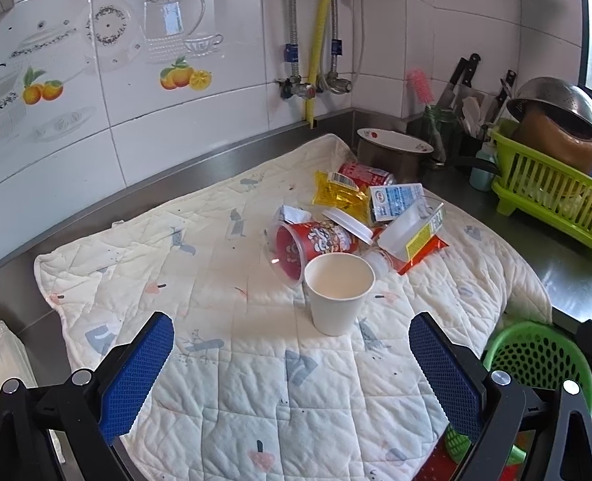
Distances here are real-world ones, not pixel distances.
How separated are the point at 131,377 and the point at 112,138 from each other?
42.6cm

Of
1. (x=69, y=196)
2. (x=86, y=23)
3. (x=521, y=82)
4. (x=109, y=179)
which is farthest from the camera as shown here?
(x=521, y=82)

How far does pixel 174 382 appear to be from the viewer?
0.284m

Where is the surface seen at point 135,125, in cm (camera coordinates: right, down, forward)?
(-25.4, -18.0, 38.9)

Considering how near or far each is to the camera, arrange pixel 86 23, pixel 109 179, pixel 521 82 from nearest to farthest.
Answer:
pixel 86 23 → pixel 109 179 → pixel 521 82

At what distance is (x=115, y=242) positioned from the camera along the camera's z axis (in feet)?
1.300

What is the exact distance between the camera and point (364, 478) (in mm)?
201

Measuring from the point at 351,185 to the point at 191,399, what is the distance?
0.373 m

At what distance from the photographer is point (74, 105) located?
29.6 centimetres

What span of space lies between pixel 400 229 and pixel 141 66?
1.557 feet

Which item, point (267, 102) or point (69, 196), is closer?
point (69, 196)

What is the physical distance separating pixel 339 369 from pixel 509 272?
333 millimetres

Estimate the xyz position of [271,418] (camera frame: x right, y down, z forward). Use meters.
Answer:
(-0.024, 0.182, 0.259)

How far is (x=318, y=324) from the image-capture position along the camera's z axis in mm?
334

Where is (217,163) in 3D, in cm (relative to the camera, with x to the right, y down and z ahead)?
(-14.6, -14.3, 51.8)

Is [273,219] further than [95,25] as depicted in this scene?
Yes

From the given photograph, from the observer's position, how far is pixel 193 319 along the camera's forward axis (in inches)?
14.12

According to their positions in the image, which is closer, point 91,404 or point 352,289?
point 91,404

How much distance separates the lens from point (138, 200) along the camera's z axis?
42.9cm

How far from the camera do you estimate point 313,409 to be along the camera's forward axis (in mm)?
266

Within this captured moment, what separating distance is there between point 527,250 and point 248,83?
64.9 cm

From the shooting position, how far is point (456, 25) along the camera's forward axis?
60.0cm

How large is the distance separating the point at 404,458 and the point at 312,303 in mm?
196
